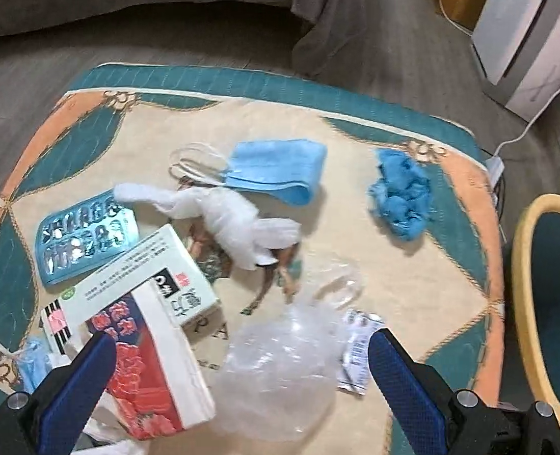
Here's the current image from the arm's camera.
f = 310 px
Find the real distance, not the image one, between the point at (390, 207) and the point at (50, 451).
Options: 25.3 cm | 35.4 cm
25.3 cm
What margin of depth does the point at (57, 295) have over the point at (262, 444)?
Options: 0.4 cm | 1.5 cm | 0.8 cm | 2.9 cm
2.9 cm
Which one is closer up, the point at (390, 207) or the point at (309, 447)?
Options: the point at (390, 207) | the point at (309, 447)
the point at (309, 447)
